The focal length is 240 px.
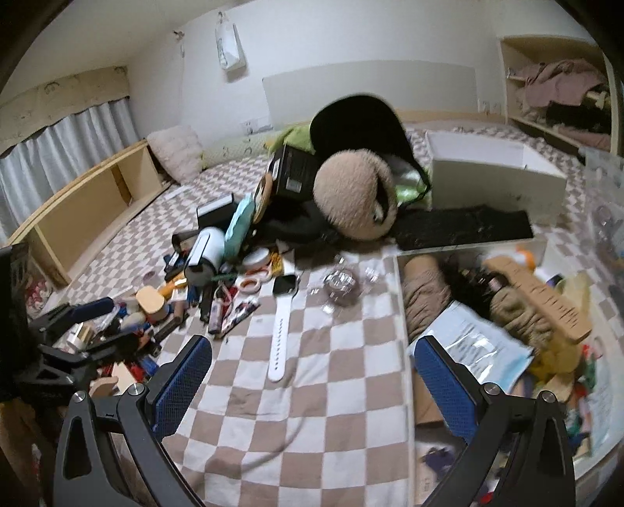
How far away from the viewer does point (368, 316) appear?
0.287 m

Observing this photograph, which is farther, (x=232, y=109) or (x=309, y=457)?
(x=232, y=109)

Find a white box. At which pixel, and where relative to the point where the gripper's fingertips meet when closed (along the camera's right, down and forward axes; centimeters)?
(495, 176), offset (32.4, -20.2, 18.8)

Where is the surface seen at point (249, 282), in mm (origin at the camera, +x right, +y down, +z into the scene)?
(-108, 24, 390)

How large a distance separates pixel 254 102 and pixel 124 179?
2.679 feet

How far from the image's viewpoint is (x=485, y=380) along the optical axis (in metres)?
0.132

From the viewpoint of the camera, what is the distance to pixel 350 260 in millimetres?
380

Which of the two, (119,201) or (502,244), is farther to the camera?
(119,201)

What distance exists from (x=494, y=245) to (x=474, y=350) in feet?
0.625

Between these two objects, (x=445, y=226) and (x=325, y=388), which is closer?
(x=325, y=388)

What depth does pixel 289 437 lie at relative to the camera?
19.1cm

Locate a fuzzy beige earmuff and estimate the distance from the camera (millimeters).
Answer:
[351, 195], 345 millimeters

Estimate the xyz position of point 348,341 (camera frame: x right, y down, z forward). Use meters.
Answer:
(0.039, 0.083, 0.267)

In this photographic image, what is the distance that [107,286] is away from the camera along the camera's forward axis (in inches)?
18.81

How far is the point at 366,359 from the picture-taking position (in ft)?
0.798

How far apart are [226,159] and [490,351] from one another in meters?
1.280

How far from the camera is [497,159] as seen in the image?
1.529 ft

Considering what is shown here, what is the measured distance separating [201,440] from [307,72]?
1361mm

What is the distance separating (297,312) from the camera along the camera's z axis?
0.319 m
